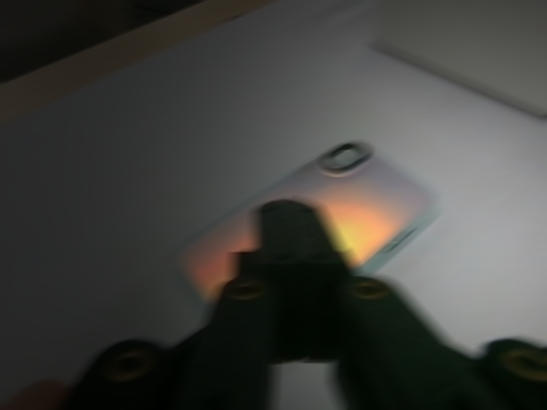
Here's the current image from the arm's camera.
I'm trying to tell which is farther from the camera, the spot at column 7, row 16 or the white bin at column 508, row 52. the spot at column 7, row 16
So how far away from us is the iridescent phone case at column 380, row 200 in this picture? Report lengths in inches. 9.6 in
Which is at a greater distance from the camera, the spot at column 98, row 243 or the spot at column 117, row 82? the spot at column 117, row 82
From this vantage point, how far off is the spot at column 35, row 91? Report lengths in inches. 13.1 in
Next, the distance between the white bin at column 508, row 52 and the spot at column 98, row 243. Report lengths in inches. 12.2 in
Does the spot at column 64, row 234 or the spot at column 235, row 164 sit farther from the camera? the spot at column 235, row 164
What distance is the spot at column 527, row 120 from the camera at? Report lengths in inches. 11.6 in
